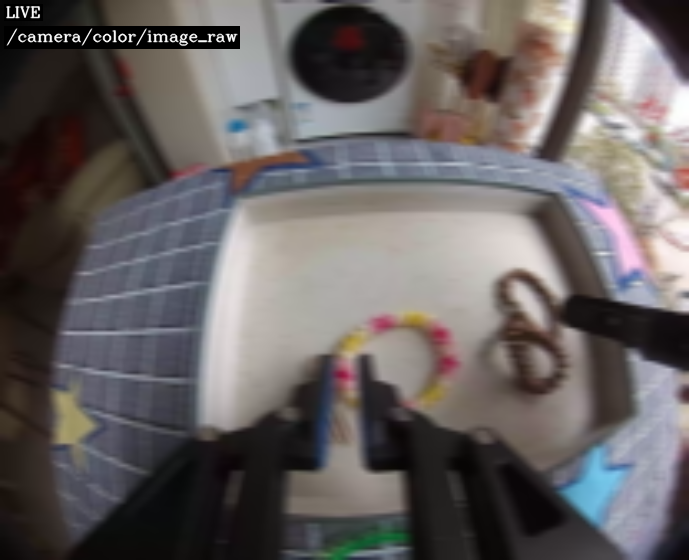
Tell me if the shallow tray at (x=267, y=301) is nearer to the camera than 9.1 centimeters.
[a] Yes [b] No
[b]
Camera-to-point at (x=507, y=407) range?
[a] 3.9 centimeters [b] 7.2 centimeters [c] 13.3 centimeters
[c]
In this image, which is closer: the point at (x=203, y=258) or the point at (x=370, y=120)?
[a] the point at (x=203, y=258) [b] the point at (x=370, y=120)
[a]
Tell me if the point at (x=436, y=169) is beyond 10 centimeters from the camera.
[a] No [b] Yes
[b]
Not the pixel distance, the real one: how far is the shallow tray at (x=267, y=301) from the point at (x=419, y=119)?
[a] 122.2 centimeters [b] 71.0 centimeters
[a]
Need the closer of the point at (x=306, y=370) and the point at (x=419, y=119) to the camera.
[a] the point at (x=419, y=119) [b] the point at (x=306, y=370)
[b]
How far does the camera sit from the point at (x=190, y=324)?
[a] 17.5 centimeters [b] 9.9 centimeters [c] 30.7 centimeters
[a]
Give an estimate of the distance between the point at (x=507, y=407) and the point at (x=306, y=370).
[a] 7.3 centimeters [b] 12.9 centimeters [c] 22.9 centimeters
[b]
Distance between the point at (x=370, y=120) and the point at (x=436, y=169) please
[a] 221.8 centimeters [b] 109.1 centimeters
[b]
